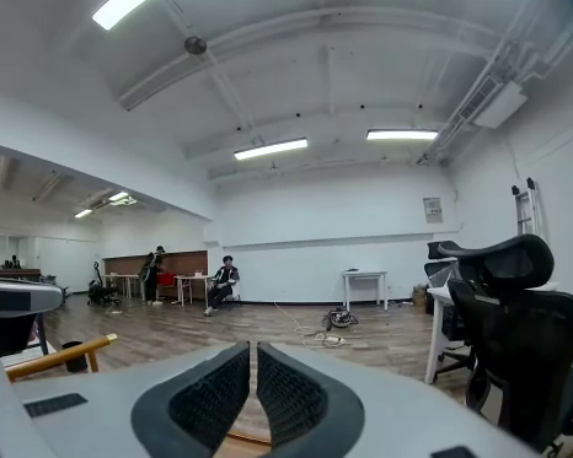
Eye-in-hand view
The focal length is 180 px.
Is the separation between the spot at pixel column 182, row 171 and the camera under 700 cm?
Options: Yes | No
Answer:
Yes
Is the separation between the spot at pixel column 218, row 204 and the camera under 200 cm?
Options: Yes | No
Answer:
No
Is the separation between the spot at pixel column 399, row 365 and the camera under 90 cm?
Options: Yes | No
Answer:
No
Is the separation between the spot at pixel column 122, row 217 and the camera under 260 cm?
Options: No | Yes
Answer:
No
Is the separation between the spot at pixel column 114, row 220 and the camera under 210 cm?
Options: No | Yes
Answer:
No
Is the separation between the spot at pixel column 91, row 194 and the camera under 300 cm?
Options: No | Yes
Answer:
No
